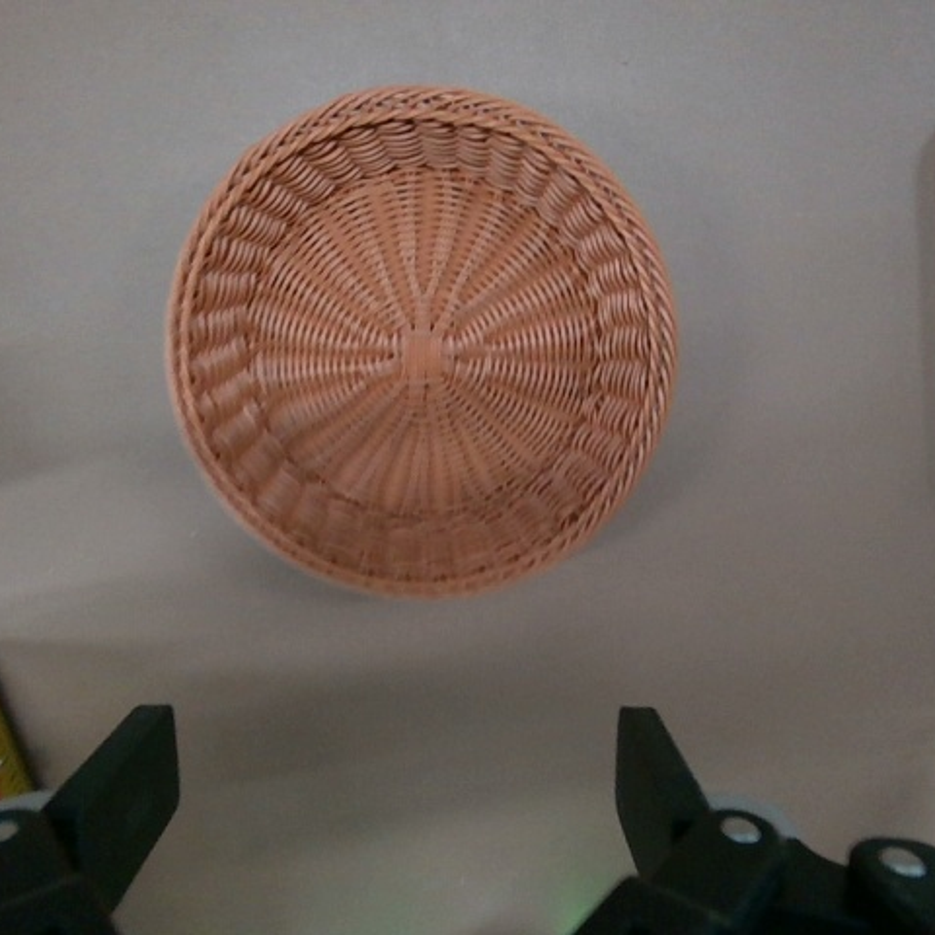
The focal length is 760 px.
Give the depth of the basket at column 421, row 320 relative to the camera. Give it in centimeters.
46.9
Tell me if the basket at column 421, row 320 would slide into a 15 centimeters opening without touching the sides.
no
